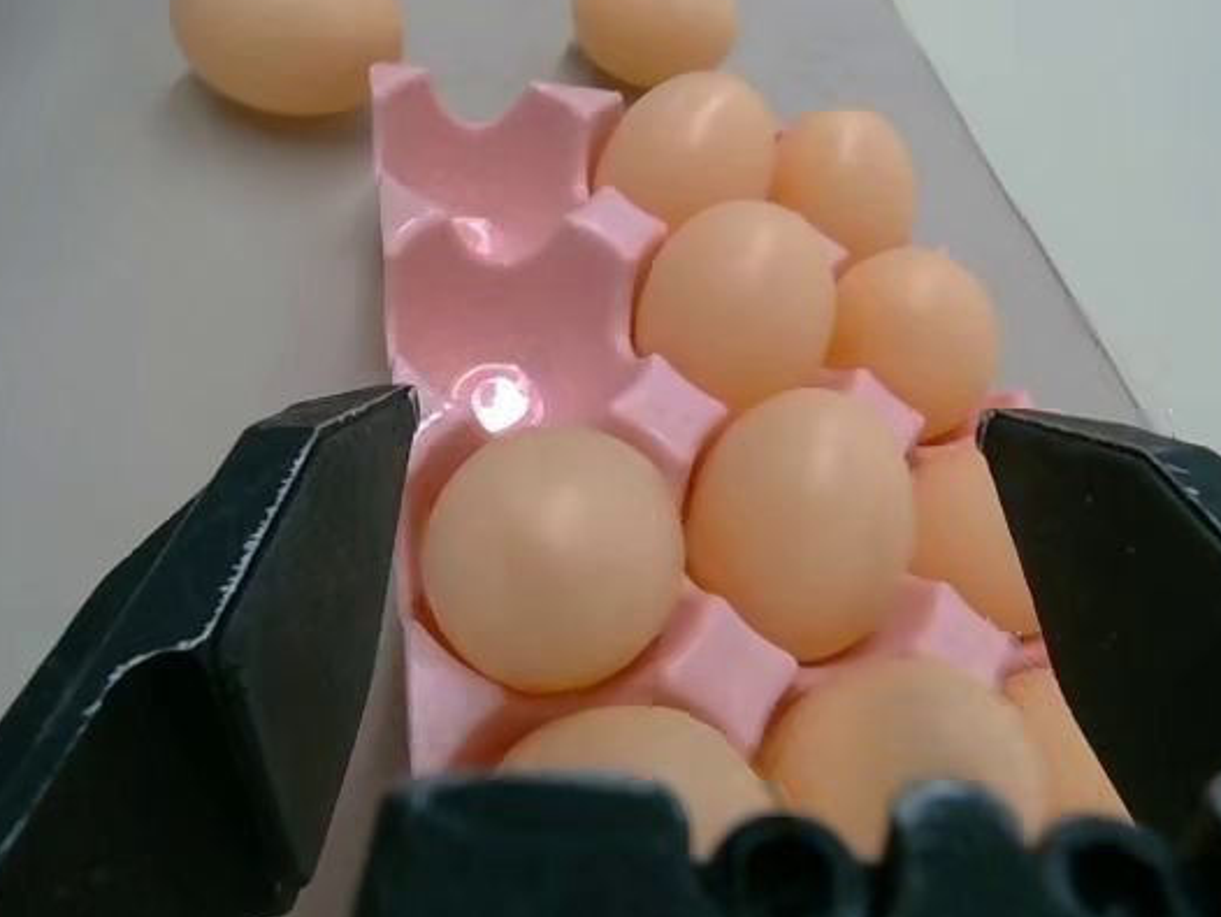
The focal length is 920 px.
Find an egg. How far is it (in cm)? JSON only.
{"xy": [284, 17], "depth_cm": 19.5}
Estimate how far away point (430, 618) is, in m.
0.131
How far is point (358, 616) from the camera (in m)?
0.080
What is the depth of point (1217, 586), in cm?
6.5
